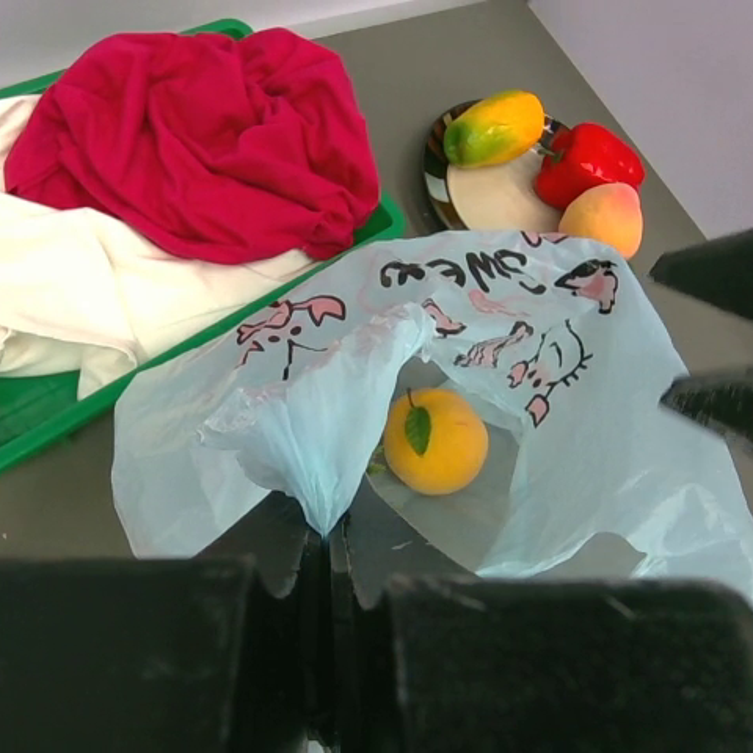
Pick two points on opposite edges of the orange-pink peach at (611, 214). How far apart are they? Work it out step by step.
Real size ≈ 6.4 cm
Opposite edges: (575, 200), (642, 227)
Size in the image = sqrt((642 - 575)^2 + (227 - 200)^2) = 72 px
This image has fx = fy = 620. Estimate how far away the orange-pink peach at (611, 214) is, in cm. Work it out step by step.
Depth = focal length * real size / size in the image = 620 * 6.4 / 72 = 55.1 cm
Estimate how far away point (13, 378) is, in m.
0.429
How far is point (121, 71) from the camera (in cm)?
45.0
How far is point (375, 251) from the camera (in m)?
0.328
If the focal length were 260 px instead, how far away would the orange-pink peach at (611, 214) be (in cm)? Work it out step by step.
Depth = focal length * real size / size in the image = 260 * 6.4 / 72 = 23.1 cm
